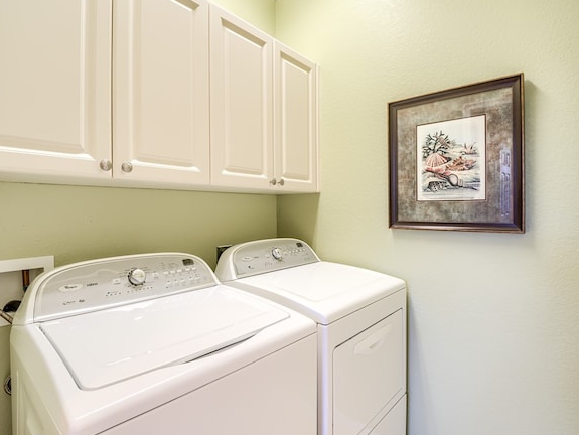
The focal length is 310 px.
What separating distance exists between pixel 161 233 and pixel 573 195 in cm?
169

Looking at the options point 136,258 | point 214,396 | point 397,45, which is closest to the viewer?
point 214,396

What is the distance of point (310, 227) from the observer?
1.92m

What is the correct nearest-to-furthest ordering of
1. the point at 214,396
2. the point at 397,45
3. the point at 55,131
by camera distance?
1. the point at 214,396
2. the point at 55,131
3. the point at 397,45

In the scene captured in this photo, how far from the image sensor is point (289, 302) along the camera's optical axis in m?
1.12

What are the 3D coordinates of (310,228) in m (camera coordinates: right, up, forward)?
(0.13, -0.07, 1.92)

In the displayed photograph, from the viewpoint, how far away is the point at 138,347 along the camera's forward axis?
76cm

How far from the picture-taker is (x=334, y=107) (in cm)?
177

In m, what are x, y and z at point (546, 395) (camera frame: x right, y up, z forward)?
(1.00, -0.69, 1.23)

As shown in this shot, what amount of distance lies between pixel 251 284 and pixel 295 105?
3.25 ft

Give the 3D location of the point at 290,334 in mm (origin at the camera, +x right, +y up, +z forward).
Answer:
(3, -345, 909)

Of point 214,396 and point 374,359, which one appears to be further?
point 374,359

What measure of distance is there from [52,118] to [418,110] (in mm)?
1429

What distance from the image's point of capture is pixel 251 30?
1412mm

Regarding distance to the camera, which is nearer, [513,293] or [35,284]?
[35,284]

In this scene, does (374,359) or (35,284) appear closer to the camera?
(35,284)

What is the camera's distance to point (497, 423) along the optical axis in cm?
133

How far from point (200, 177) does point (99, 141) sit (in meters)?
0.38

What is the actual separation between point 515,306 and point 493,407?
46 cm

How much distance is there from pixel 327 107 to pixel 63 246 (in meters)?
1.47

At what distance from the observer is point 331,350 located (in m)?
1.03

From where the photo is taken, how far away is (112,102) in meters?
0.98

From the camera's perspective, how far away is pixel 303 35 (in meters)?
1.90
